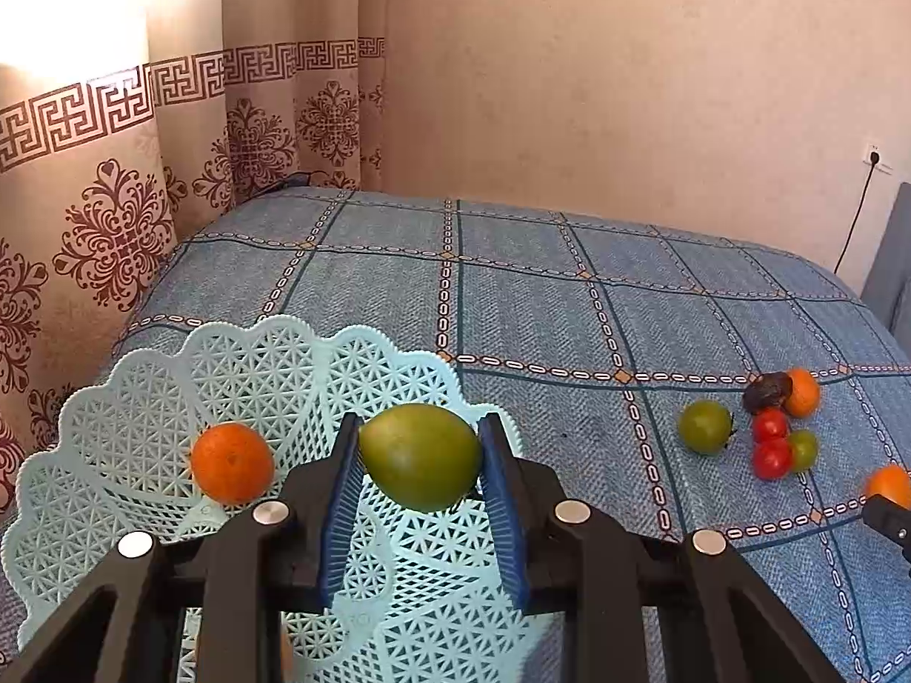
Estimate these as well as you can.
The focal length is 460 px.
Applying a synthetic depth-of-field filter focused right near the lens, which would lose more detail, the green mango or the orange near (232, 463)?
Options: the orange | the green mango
the orange
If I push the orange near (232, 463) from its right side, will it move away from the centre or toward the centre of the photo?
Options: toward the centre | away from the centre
away from the centre
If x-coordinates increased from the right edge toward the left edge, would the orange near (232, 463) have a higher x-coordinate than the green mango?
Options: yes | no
yes
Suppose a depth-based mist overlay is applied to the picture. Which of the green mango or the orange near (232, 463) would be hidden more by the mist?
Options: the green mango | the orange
the orange
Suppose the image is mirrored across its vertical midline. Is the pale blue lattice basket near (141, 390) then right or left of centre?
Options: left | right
right
